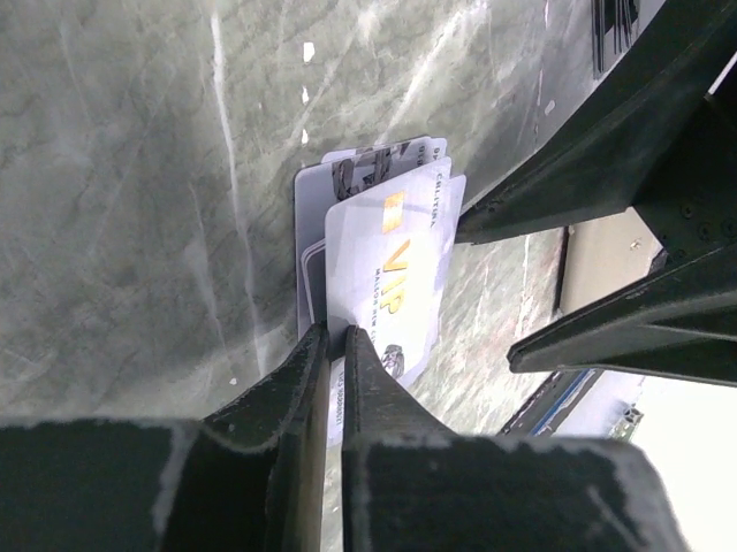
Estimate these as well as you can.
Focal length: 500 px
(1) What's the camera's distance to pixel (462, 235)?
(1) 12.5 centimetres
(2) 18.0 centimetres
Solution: 2
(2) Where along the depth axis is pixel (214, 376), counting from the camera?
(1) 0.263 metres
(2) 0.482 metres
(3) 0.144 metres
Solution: 3
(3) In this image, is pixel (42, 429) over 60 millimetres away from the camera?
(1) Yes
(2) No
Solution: 2
